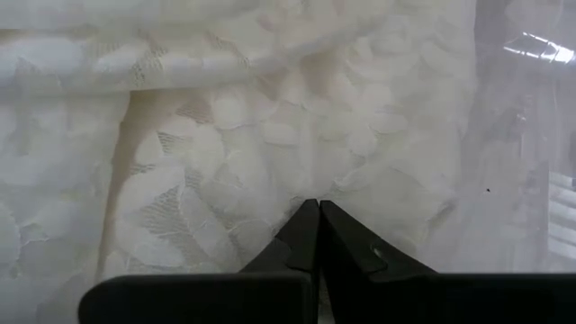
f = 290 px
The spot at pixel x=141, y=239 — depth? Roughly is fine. 10 centimeters
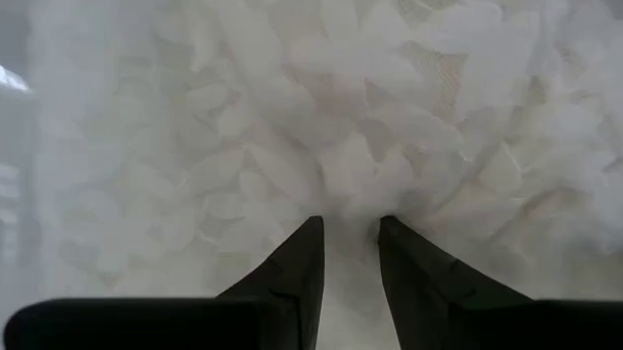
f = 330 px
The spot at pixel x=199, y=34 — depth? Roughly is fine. 11 centimeters
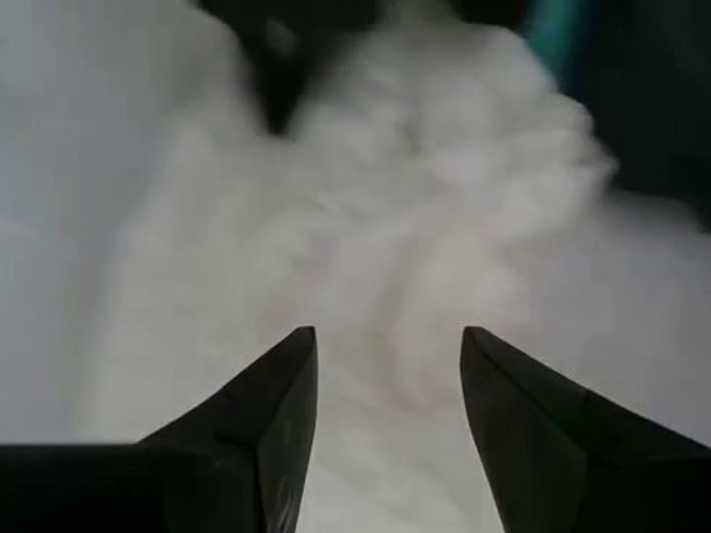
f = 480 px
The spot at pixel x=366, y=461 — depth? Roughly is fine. 23 centimeters
